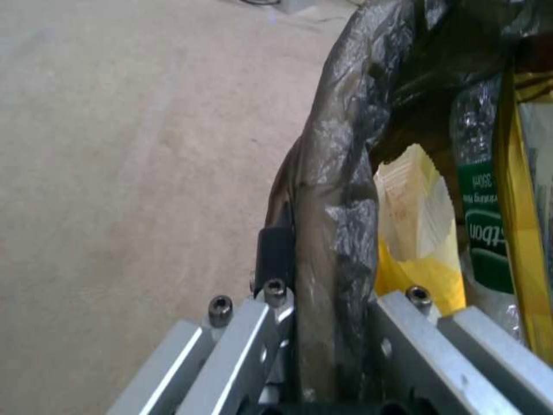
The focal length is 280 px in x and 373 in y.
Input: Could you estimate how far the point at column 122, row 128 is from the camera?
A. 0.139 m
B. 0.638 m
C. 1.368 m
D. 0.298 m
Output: B
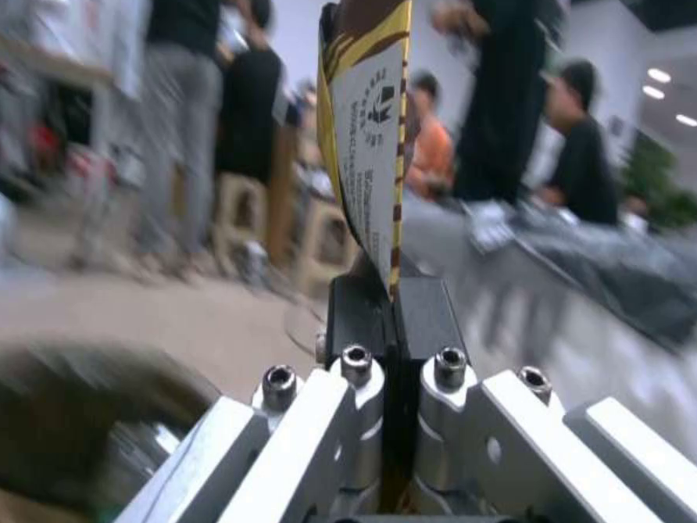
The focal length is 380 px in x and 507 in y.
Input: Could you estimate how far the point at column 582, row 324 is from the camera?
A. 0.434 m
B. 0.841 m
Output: A
